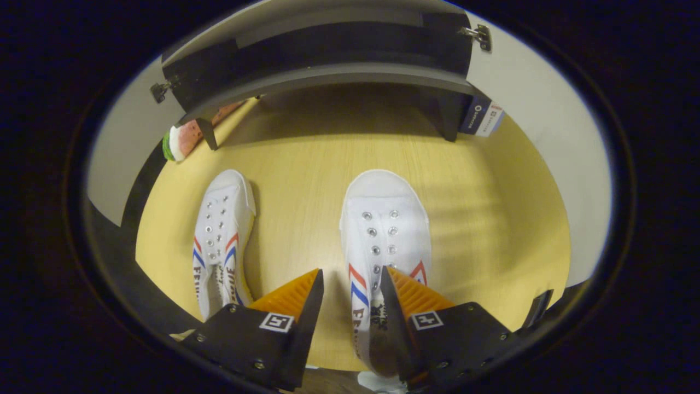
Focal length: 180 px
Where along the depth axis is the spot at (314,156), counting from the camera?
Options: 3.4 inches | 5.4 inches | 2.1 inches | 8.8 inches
8.8 inches
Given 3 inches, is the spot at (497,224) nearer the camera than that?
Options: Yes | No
No
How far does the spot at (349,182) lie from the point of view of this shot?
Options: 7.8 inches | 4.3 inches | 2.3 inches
7.8 inches
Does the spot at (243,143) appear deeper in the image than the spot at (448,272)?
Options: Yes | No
Yes
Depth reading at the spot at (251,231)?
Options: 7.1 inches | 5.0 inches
7.1 inches
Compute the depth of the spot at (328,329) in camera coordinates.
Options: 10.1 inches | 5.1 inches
5.1 inches
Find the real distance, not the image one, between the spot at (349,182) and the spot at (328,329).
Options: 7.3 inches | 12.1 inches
7.3 inches
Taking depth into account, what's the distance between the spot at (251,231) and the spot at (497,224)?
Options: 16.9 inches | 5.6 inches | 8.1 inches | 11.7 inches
11.7 inches
